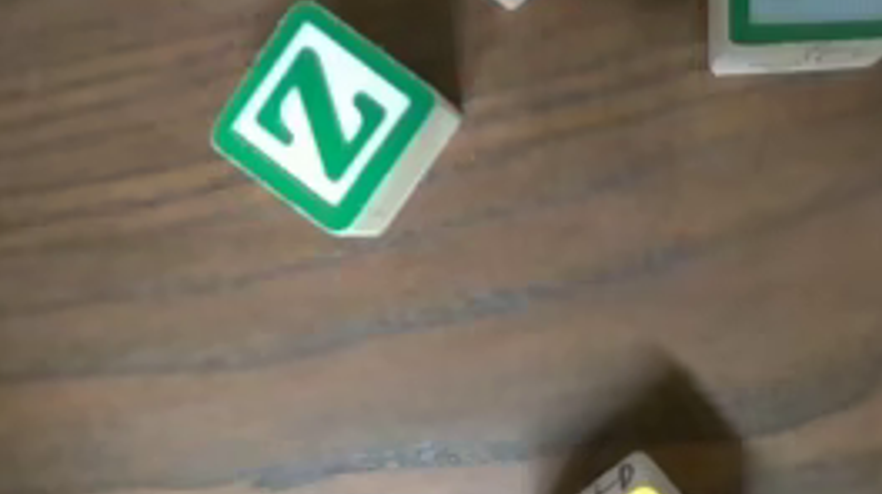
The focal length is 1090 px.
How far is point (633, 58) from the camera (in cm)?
20.5
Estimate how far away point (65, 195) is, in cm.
22.1
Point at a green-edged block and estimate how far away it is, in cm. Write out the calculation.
Position in the image: (335, 128)
Edges: (282, 195), (385, 55)
Size in pixels = √((385 - 282)² + (195 - 55)²) = 174 px
Actual size ≈ 2.9 cm
Depth = focal length × actual size / size in pixels = 1090 × 2.9 / 174 = 18.2 cm
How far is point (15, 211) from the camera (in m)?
0.223
